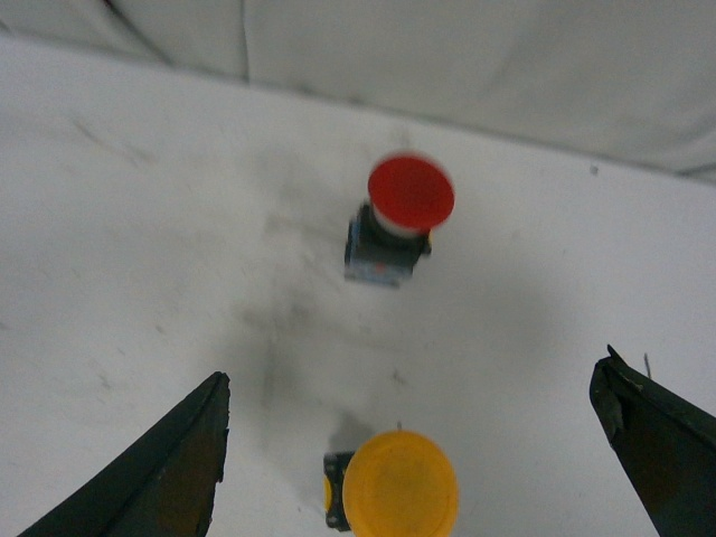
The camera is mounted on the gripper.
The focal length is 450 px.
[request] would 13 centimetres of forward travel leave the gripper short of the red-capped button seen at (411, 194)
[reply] no
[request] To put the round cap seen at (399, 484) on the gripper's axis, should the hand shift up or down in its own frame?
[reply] down
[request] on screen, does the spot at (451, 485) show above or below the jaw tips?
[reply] below
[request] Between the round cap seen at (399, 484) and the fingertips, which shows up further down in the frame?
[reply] the round cap seen at (399, 484)
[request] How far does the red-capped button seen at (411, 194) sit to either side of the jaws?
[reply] right by 1.3 centimetres
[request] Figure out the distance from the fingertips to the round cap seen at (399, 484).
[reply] roughly 5.9 centimetres
